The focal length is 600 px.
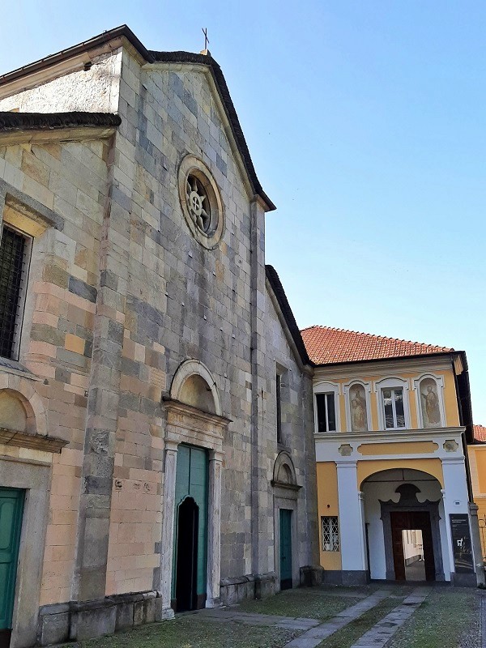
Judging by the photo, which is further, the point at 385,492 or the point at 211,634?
the point at 385,492

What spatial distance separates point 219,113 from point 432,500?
46.9ft

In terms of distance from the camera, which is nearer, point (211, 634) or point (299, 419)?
point (211, 634)

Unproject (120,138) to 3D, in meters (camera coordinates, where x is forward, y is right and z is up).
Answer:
(10.36, -2.13, 3.21)

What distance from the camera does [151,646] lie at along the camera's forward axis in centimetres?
773

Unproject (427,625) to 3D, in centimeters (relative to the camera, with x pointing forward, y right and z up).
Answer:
(1033, 318, -521)

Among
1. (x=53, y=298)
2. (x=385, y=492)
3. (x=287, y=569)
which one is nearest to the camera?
(x=53, y=298)

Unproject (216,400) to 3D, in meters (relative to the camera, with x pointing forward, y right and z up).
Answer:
(12.74, -0.56, -1.63)

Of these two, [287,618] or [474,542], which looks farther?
[474,542]

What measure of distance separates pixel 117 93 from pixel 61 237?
3277 millimetres

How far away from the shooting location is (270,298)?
16922mm

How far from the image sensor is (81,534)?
830 centimetres

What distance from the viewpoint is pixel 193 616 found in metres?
10.6

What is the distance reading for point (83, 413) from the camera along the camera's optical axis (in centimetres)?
881

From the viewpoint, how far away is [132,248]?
10.5 meters

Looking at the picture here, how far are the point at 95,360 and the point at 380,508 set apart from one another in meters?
15.0

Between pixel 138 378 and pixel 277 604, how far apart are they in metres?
6.10

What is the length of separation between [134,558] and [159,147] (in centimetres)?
759

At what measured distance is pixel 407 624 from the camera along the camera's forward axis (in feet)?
34.3

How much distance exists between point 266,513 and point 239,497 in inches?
53.3

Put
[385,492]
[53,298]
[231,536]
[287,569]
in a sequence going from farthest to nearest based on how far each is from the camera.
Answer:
[385,492] > [287,569] > [231,536] > [53,298]

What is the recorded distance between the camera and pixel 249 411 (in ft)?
47.2

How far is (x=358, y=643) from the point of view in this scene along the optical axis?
8.60 m
